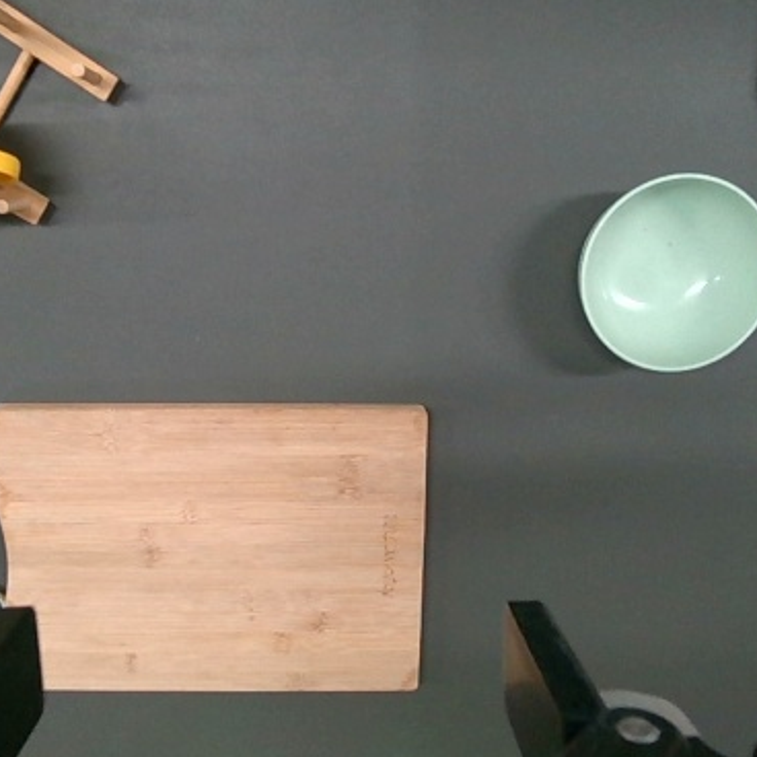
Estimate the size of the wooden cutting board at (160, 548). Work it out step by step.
Real size ≈ 32.5 cm
Edge pixels: (7, 548), (422, 548)
Size in the image = 422 − 7 = 415 px
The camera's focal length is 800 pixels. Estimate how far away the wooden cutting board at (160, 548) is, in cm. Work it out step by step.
Depth = focal length × real size ÷ size in the image = 800 × 32.5 ÷ 415 = 62.7 cm
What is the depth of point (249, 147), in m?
0.569
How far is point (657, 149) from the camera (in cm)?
57.1
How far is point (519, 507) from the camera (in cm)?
62.9
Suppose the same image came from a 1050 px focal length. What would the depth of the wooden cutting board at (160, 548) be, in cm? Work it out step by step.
Depth = focal length × real size ÷ size in the image = 1050 × 32.5 ÷ 415 = 82.2 cm
